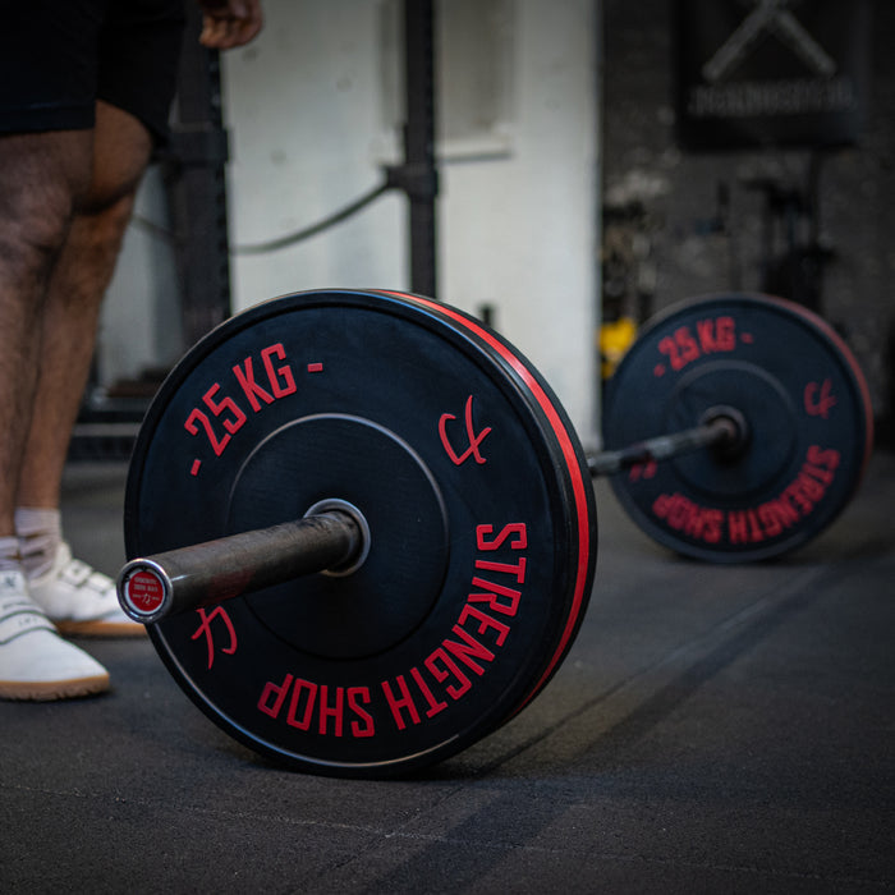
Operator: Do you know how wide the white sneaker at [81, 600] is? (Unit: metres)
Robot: 0.098
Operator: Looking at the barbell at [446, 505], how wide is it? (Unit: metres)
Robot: 0.465
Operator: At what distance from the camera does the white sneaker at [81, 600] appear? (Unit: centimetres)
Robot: 228.7
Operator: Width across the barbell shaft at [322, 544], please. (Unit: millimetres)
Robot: 54
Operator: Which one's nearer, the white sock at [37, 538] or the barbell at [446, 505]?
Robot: barbell
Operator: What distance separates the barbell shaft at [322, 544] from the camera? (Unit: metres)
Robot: 1.668
